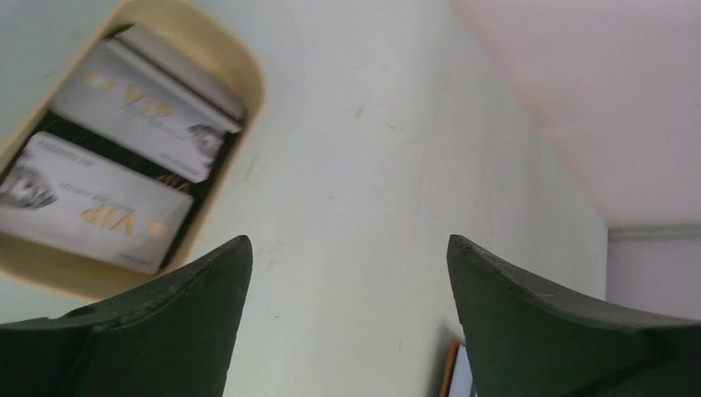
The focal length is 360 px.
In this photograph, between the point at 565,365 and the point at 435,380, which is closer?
the point at 565,365

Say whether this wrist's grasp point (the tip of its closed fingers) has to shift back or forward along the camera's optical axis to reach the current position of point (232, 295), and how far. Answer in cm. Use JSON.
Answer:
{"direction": "back", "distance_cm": 2.5}

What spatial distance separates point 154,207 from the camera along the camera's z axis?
0.706 ft

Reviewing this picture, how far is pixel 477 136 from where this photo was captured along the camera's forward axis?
52.6cm

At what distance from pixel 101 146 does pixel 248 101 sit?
0.098 meters

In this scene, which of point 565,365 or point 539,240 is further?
point 539,240

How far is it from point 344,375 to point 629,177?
72.7cm

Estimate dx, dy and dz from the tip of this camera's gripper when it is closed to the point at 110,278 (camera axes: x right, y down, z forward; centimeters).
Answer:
(-13.6, 2.7, 5.1)

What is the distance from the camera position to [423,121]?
445mm

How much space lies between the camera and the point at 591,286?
30.13 inches

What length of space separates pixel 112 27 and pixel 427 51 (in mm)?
368

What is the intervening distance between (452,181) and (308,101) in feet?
0.761

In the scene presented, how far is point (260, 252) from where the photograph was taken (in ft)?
0.940

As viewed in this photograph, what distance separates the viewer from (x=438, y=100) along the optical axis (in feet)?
1.548

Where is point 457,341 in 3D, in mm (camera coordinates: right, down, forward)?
(121, 162, 406)

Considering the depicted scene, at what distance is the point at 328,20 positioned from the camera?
1.188ft

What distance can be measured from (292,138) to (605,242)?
87.4 centimetres

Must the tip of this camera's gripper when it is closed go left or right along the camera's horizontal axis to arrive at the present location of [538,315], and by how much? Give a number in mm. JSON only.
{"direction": "right", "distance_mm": 42}

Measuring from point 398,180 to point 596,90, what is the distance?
0.409 meters

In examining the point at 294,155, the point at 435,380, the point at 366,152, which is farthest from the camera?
the point at 435,380

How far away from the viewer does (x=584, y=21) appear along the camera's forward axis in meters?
0.481

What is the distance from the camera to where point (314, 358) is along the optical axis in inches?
12.12

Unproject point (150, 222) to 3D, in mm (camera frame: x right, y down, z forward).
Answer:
(-122, 13, 214)

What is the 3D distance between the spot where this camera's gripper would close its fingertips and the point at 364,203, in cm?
21.8

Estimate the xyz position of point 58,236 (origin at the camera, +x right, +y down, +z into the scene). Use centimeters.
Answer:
(-15.9, 2.0, 19.0)

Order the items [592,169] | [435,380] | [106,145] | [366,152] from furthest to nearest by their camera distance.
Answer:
1. [592,169]
2. [435,380]
3. [366,152]
4. [106,145]

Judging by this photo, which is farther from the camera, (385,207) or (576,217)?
(576,217)
